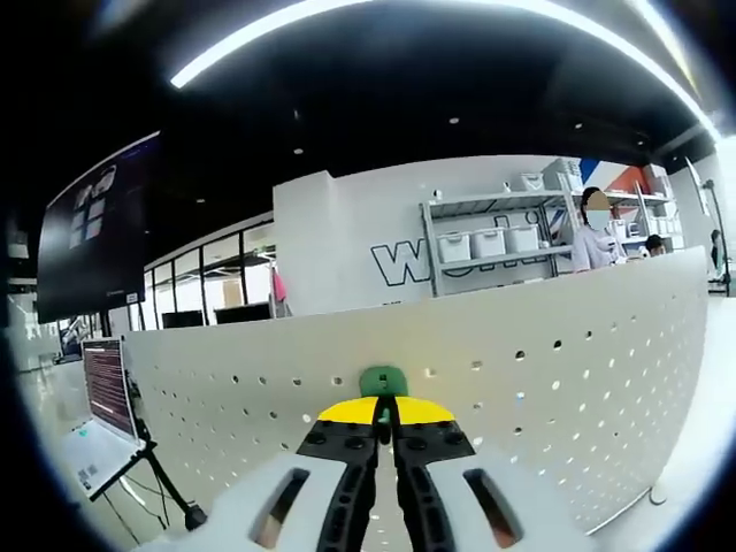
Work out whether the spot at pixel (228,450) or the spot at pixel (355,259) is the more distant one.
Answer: the spot at pixel (355,259)
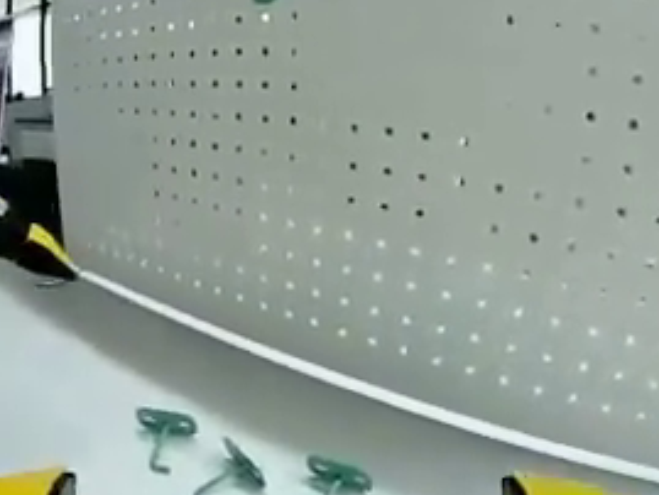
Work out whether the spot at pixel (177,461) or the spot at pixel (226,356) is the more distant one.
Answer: the spot at pixel (226,356)
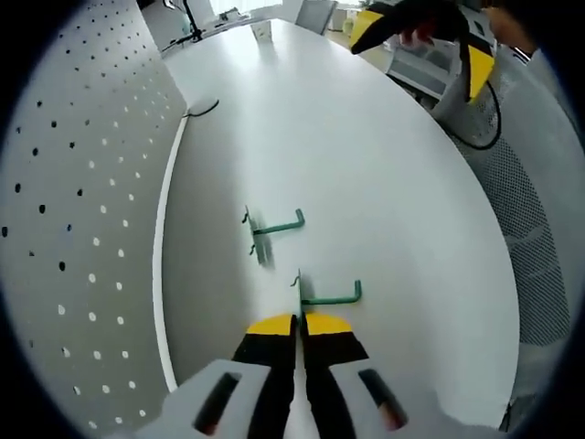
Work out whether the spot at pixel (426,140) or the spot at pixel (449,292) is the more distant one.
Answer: the spot at pixel (426,140)
